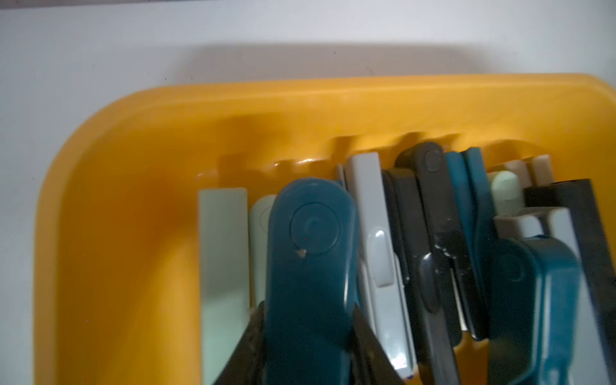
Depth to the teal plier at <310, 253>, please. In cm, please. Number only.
7.8
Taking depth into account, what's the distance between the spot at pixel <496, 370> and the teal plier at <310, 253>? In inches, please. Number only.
6.8
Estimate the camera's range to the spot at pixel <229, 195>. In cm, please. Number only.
12.6
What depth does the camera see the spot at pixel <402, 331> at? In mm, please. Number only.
137
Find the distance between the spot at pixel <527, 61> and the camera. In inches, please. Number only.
9.5
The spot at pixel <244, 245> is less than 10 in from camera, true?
Yes.
